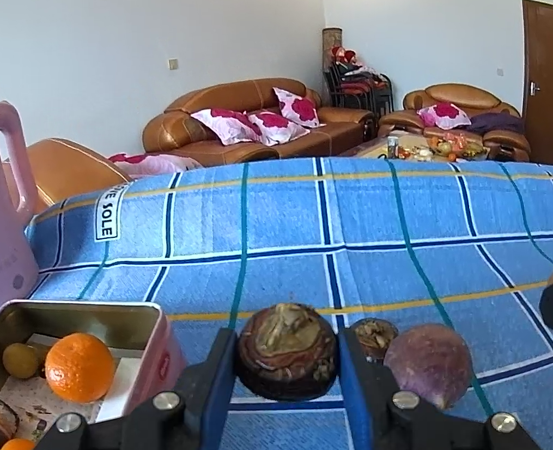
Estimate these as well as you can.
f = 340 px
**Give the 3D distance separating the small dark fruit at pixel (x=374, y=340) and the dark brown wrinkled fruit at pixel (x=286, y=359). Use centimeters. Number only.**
10.0

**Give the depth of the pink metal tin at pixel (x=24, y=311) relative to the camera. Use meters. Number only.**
0.194

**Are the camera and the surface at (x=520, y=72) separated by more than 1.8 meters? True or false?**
True.

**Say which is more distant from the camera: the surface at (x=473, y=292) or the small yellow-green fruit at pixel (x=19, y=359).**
surface at (x=473, y=292)

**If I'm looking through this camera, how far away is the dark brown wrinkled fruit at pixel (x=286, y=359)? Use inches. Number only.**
3.9

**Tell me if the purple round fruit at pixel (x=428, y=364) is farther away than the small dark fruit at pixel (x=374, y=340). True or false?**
False.

